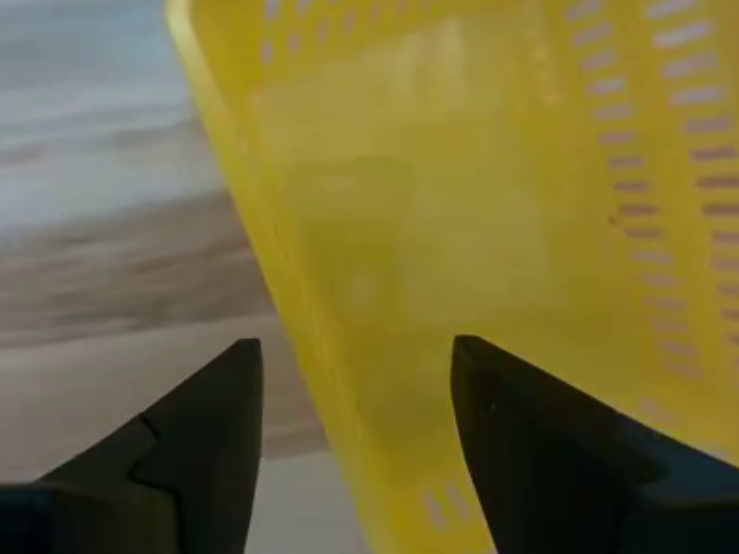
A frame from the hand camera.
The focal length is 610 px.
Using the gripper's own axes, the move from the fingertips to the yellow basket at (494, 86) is 44mm right, 43mm up and 83mm forward.
